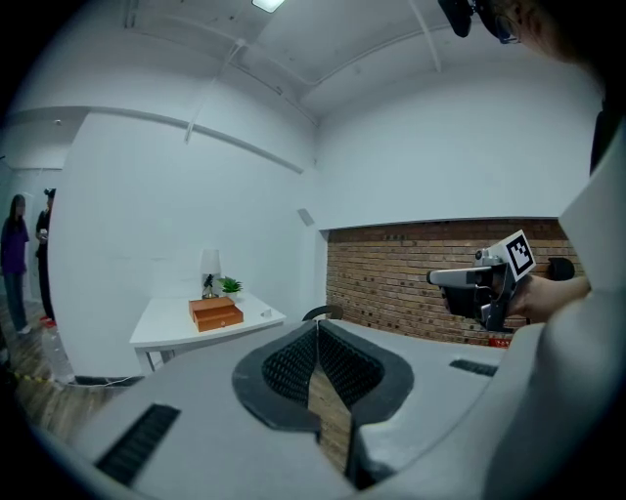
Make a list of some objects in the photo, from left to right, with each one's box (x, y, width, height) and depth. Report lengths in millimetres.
- brown wooden box: [189, 298, 55, 34], 710 mm
- white table lamp: [201, 249, 20, 49], 930 mm
- green potted plant: [218, 276, 25, 25], 932 mm
- black chair: [302, 306, 41, 15], 1311 mm

